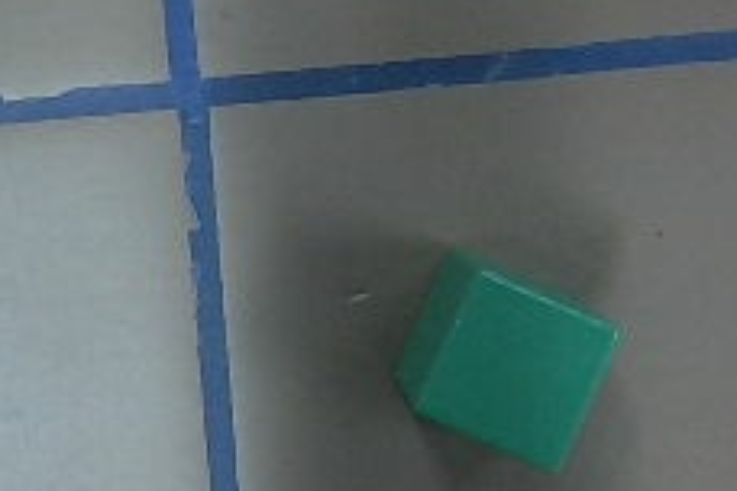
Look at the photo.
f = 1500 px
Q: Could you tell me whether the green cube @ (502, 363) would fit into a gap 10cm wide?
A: Yes.
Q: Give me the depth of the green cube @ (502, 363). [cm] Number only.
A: 45.9
